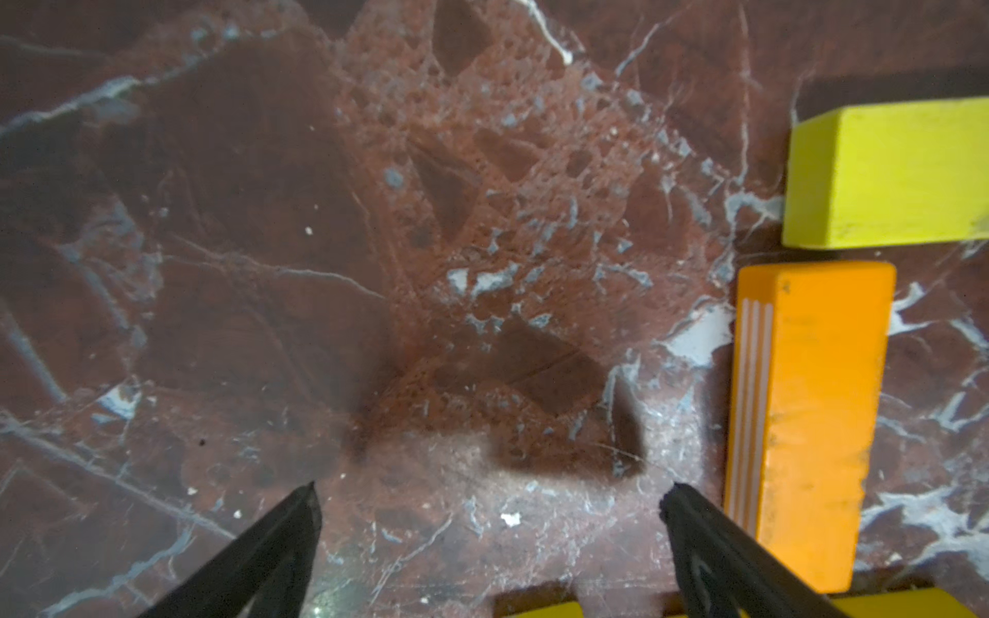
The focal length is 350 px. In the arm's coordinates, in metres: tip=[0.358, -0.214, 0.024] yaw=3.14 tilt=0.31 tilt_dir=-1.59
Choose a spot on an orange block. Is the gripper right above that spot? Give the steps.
Orange block: at (807, 417)
Where the gripper would land: (492, 475)
Error right in the picture ≈ 0.080 m
Error up in the picture ≈ 0.024 m
Picture right, in the arm's axes = (cos(yaw), sin(yaw)) = (cos(3.14), sin(3.14)) = (-1.000, 0.002)
Picture up, in the arm's axes = (-sin(yaw), cos(yaw)) = (-0.002, -1.000)
Move = error right × picture right + error up × picture up = 0.080 × (-1.000, 0.002) + 0.024 × (-0.002, -1.000) = (-0.080, -0.024) m
Target = tip + move = (0.358, -0.214) + (-0.080, -0.024) = (0.278, -0.238) m
Distance to move = √((-0.080)² + (-0.024)²) = 0.084 m
Lined up (within 0.02 m)? 0.084 ≥ 0.02, so no
